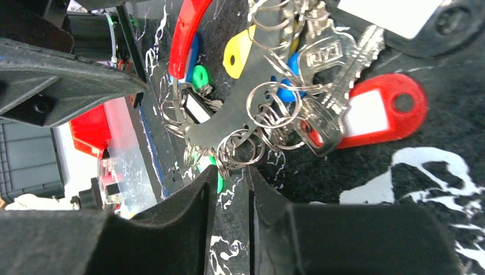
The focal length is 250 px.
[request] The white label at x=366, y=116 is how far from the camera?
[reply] 0.088 metres
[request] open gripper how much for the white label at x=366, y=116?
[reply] 0.015 metres
